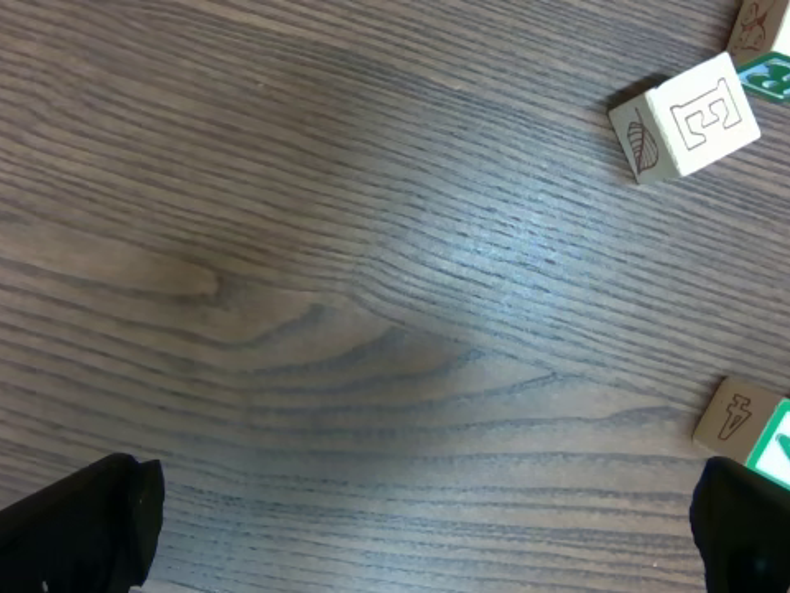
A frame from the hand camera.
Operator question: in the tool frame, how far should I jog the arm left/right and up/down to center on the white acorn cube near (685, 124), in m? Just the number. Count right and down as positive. (0.091, -0.047)
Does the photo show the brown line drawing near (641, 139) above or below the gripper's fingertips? above
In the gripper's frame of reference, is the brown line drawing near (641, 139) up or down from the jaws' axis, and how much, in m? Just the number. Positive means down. -0.040
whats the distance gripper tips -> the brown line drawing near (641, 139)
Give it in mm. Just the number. 151
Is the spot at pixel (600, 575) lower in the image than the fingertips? yes
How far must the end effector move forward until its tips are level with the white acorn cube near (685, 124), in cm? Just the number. 10.9
